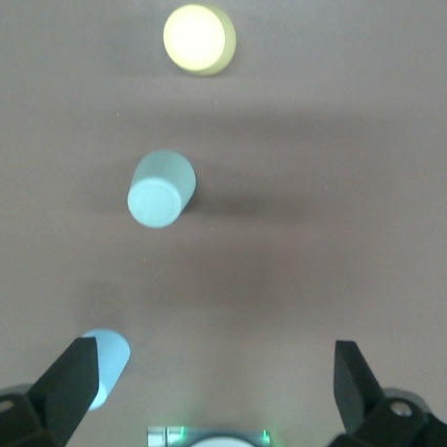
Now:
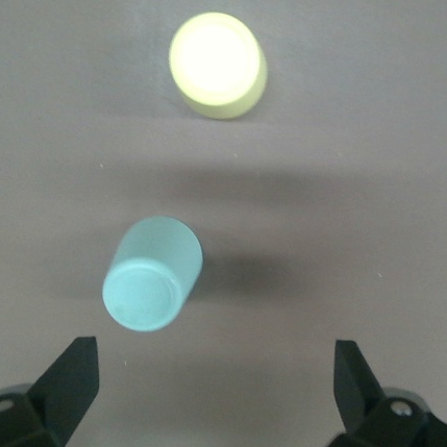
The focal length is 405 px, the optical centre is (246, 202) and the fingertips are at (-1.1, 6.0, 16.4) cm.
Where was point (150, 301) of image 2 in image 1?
[160, 207]
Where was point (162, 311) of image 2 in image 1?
[168, 213]
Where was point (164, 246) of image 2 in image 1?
[169, 169]
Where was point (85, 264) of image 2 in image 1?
[111, 186]
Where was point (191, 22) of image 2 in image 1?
[178, 11]
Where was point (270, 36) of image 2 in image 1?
[237, 11]
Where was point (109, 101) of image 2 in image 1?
[120, 66]
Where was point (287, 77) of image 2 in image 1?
[251, 42]
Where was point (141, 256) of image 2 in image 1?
[153, 176]
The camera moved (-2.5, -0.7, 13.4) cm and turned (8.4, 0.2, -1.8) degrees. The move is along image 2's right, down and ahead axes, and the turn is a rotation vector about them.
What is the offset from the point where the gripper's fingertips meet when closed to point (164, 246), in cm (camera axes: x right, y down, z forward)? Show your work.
In image 1: (169, 169)
Lens distortion: small
Corrected for the turn = (169, 169) rotated by (-8.4, -0.2, 1.8) degrees = (168, 226)
Disparity in y = 226 - 246 = -20 px
Pixels from centre = 226 - 202 = 24 px
Depth = (focal length * move down - pixels from centre * move ahead) / disparity = (405 * (-0.7) - 24 * 13.4) / (-20) = (-283.5 - 321.6) / (-20) = -605.1 / (-20) = 30.3 cm
Right of the camera = (x - centre x) * depth / focal length = (164 - 246) * 30.3 / 405 = -6.1 cm
Down from the camera = (y - centre y) * depth / focal length = (246 - 202) * 30.3 / 405 = 3.3 cm
Offset = (right, down, depth) - fingertips = (-6.1, 3.3, 30.3) - (-1.1, 6.0, 16.4) = (-5.0, -2.7, 13.9) cm
Between the fingers? no
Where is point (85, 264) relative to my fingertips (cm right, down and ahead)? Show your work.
In image 1: (111, 186)
Lens distortion: small
Corrected for the turn = (111, 186) rotated by (-8.4, -0.2, 1.8) degrees = (108, 241)
Disparity in x = 108 - 85 = 23 px
Pixels from centre = 108 - 246 = -138 px
Depth = (focal length * move right - pixels from centre * move ahead) / disparity = (405 * (-2.5) - (-138) * 13.4) / 23 = (-1012.5 - (-1849.2)) / 23 = 836.7 / 23 = 36.4 cm
Right of the camera = (x - centre x) * depth / focal length = (85 - 246) * 36.4 / 405 = -14.5 cm
Down from the camera = (y - centre y) * depth / focal length = (264 - 202) * 36.4 / 405 = 5.6 cm
Offset = (right, down, depth) - fingertips = (-14.5, 5.6, 36.4) - (-1.1, 6.0, 16.4) = (-13.4, -0.4, 20.0) cm
Between the fingers? no
